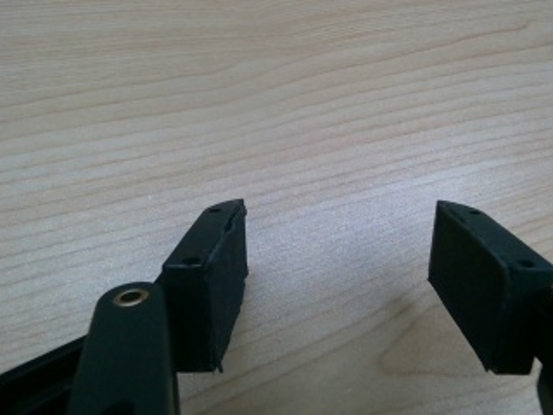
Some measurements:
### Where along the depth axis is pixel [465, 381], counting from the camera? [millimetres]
Close to 99 millimetres.

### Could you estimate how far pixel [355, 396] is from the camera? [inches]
Roughly 3.8 inches.

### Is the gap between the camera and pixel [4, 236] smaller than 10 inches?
yes

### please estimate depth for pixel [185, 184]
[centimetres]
Looks like 13.1 centimetres.

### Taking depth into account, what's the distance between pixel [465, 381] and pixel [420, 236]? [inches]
I get 1.8 inches.

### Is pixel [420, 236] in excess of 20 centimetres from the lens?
no

